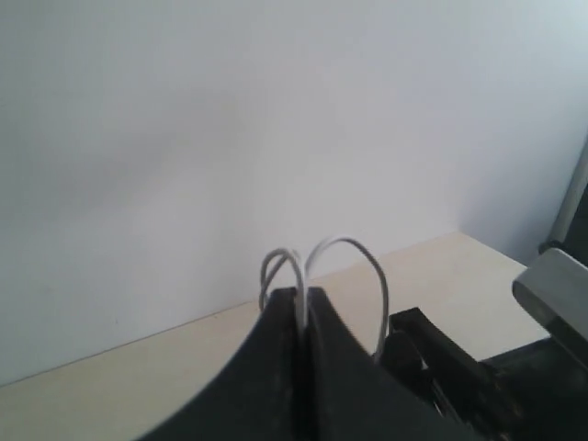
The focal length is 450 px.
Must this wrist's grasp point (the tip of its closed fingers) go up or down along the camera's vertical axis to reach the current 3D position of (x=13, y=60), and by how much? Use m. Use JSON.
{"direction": "up", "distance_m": 0.169}

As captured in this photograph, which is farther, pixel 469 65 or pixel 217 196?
pixel 469 65

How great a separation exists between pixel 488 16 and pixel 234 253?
59.9cm

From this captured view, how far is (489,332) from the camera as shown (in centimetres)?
76.1

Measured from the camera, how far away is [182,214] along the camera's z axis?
627 millimetres

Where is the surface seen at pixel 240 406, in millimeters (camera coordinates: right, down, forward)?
(-8, 30, 67)

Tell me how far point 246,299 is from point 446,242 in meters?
0.507

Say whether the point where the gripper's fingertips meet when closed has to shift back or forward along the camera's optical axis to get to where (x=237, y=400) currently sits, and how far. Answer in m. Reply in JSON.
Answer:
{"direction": "back", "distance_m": 0.051}

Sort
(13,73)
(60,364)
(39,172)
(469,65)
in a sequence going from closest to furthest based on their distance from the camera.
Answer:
1. (13,73)
2. (39,172)
3. (60,364)
4. (469,65)

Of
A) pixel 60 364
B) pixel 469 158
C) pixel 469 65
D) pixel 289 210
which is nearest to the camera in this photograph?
pixel 60 364

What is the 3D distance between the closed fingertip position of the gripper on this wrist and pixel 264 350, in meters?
0.036

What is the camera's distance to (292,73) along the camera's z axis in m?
0.630

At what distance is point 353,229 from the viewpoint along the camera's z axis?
84.6cm

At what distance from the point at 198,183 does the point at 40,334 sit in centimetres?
27.8

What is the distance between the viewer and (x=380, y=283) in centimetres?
85.9

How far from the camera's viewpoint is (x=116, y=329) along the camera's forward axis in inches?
25.54

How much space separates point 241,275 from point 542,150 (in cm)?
82.3

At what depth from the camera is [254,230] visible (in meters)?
0.712

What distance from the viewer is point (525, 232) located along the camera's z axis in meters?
1.262

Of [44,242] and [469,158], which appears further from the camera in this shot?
[469,158]

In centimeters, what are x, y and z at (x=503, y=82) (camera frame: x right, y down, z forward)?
(41.7, -23.4, 90.5)

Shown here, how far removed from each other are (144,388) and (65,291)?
163 mm

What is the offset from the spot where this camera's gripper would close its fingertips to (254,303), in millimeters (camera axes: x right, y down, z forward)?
(-66, 147, 660)

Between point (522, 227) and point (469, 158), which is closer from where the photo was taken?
point (469, 158)

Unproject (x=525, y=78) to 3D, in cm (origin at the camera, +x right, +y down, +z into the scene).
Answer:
(47.9, -25.0, 94.0)

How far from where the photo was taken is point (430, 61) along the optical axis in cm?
76.8

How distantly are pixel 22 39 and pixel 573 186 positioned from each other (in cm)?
133.2
